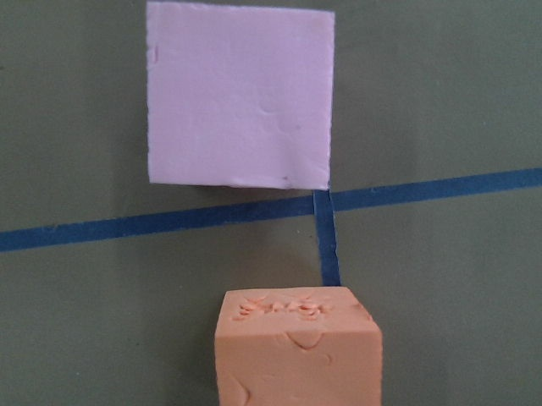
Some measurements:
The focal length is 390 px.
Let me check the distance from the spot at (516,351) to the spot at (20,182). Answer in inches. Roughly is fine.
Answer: 11
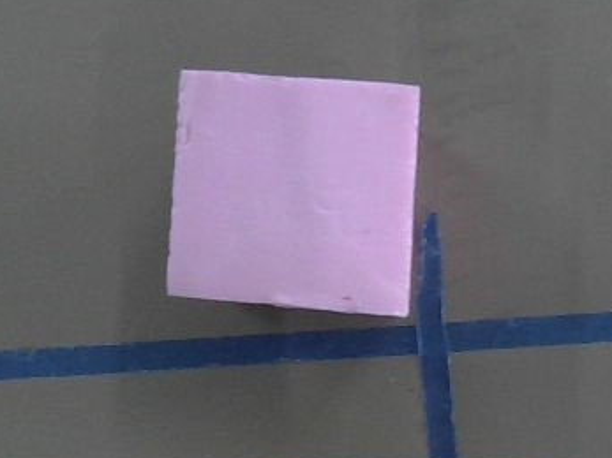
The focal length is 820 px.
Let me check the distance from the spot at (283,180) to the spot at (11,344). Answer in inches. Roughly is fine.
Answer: 5
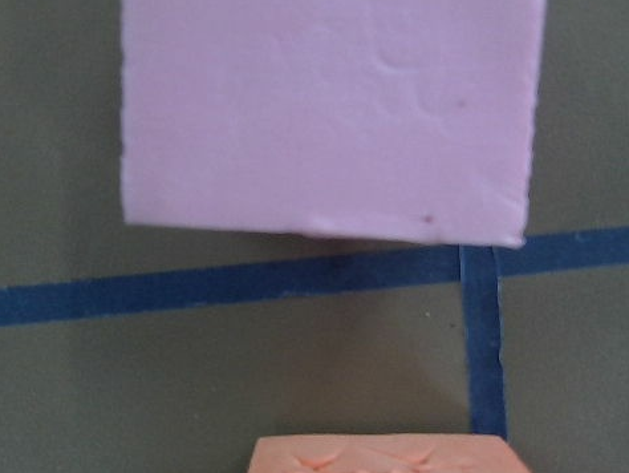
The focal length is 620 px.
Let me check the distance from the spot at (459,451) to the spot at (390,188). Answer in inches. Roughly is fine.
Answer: 3
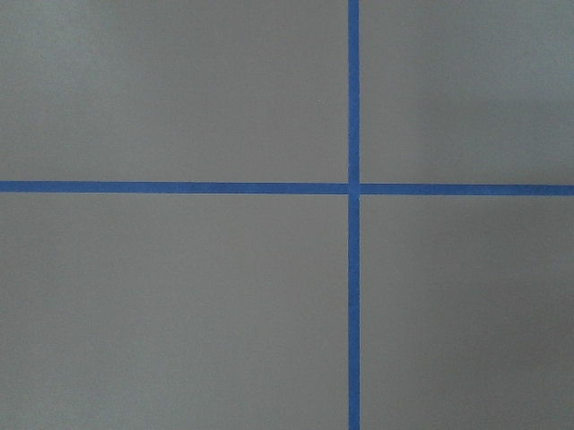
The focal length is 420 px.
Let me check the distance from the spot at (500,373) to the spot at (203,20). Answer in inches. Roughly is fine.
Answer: 16
